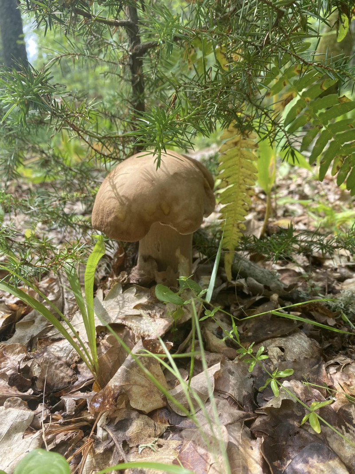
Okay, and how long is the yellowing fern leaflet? Approximately 14.6 cm.
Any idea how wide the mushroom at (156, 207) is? Around 10.6 cm, I'd say.
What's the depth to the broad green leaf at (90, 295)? The broad green leaf at (90, 295) sits about 28.5 cm away.
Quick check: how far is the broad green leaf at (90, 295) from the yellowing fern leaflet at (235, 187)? 17.4 cm or so.
